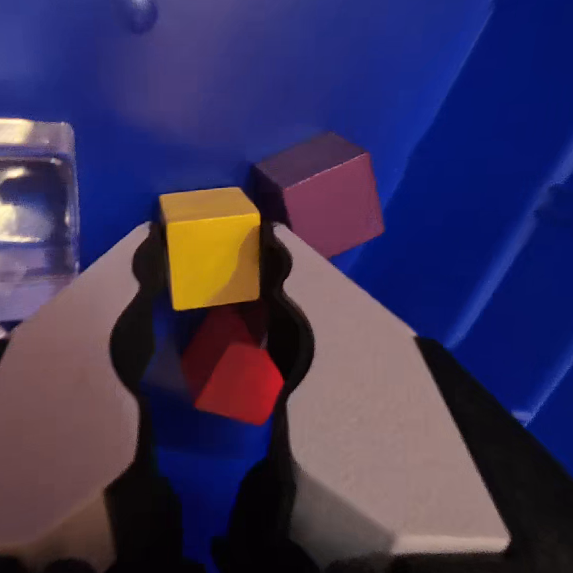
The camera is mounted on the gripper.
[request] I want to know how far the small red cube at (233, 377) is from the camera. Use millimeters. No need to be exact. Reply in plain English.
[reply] The depth is 155 mm.
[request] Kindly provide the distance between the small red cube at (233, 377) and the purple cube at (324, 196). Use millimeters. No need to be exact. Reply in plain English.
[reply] About 57 mm.
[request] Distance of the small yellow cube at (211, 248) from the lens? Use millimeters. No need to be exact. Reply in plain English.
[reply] Estimated at 135 mm.
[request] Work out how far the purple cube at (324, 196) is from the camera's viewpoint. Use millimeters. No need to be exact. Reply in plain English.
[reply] Roughly 143 mm.
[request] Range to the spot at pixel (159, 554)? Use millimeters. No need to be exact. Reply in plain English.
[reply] Roughly 163 mm.
